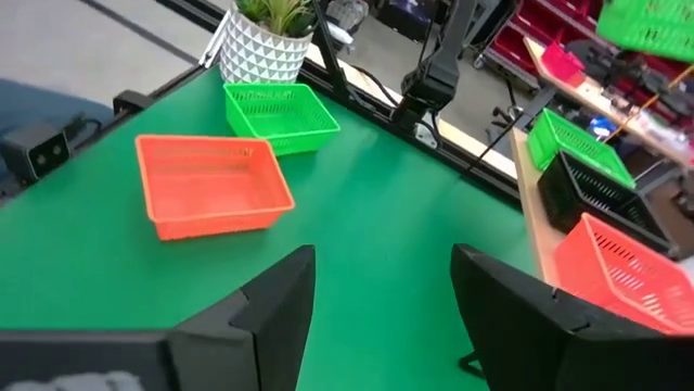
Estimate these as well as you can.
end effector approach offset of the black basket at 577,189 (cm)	30.2
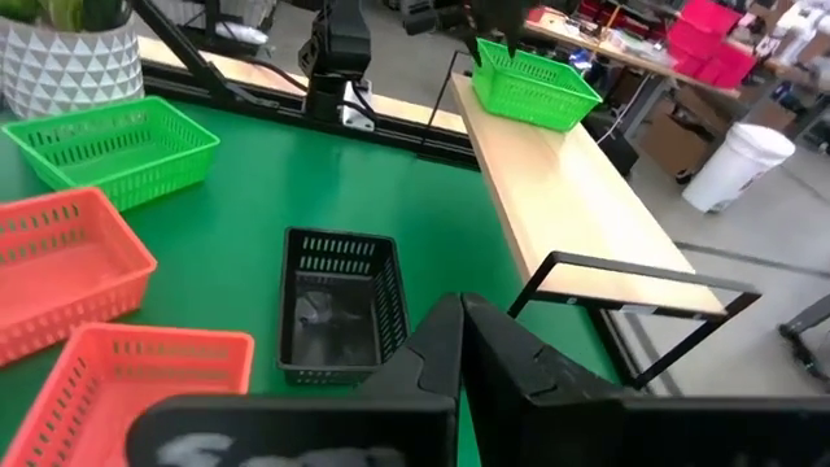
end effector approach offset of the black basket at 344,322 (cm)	25.4
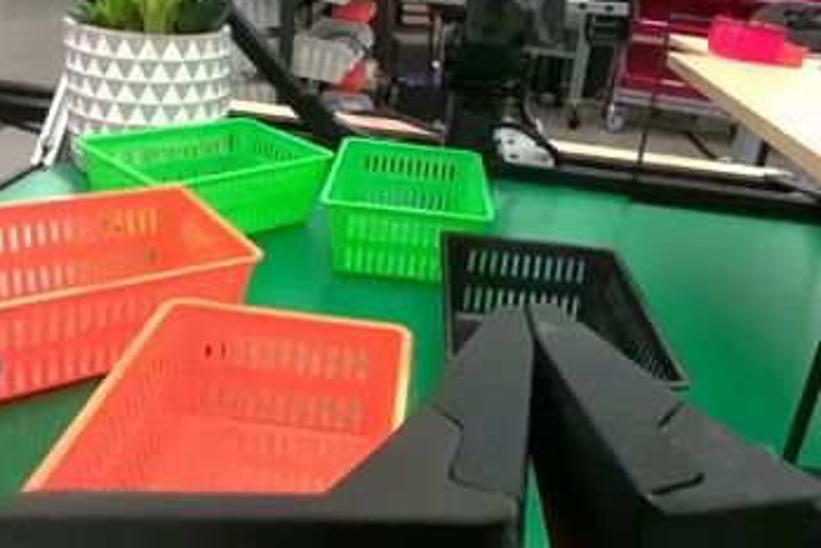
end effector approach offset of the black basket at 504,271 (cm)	33.0
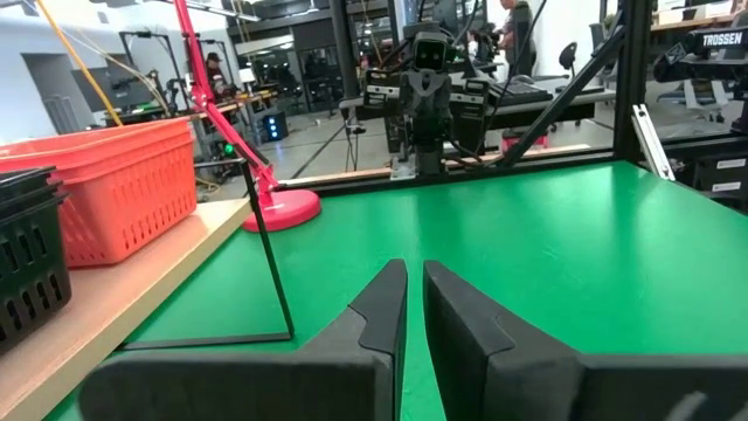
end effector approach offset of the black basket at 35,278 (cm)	4.8
